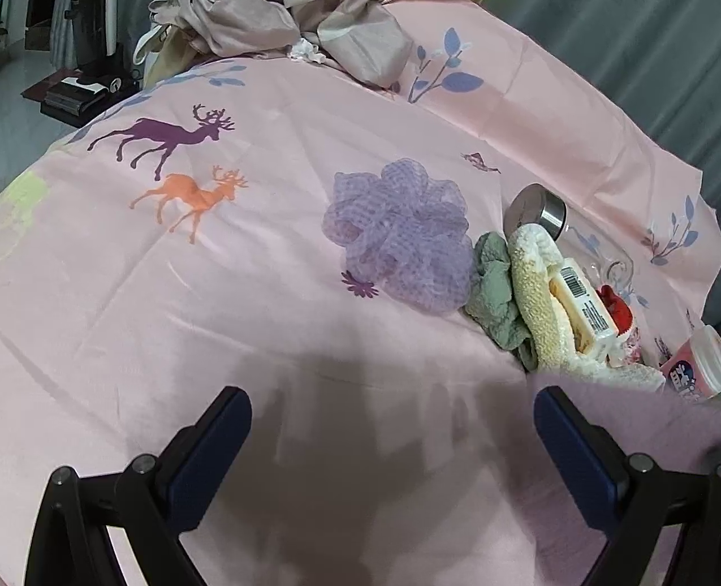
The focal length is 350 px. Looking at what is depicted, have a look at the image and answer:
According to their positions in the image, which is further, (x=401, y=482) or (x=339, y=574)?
(x=401, y=482)

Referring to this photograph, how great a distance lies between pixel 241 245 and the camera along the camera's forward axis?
193 millimetres

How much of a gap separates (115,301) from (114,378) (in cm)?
4.0

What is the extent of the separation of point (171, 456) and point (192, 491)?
0.010m

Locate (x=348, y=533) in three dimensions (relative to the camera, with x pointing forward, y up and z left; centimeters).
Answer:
(12.3, -10.3, 0.8)

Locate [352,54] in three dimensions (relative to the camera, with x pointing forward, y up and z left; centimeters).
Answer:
(39.0, 32.1, 2.0)

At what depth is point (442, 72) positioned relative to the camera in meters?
0.456

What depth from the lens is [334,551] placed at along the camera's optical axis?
11.6 cm

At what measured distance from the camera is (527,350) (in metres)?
0.210

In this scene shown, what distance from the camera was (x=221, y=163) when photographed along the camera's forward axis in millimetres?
225

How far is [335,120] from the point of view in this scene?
0.321 m

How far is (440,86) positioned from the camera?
47.4cm

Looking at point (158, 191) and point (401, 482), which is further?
point (158, 191)

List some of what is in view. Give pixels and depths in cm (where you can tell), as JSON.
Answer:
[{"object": "barcoded tube", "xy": [583, 300], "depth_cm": 20.0}, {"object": "sage-green cloth", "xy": [495, 289], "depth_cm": 19.5}, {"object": "cream towel", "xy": [538, 294], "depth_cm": 18.6}, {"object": "pink sheet", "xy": [226, 283], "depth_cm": 17.6}, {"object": "purple mesh bath pouf", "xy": [402, 237]}, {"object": "metal-lidded glass jar", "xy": [538, 207]}]

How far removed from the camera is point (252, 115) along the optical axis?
0.899ft

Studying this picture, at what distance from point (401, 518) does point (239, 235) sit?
175 millimetres

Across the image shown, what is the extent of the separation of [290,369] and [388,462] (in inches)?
2.55
